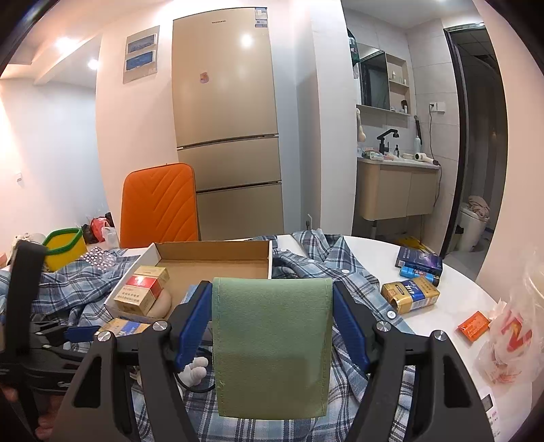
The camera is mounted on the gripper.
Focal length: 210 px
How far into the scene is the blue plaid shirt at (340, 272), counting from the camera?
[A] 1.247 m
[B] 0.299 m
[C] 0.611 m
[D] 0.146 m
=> [B]
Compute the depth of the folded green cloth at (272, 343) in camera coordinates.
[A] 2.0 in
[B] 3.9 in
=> [B]
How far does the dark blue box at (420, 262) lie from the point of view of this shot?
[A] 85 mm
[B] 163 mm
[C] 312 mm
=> [C]
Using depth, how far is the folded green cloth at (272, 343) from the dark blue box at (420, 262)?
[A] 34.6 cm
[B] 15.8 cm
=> [A]
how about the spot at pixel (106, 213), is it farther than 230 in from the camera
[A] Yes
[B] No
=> [B]
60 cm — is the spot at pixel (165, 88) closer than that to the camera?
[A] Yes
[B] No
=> [B]
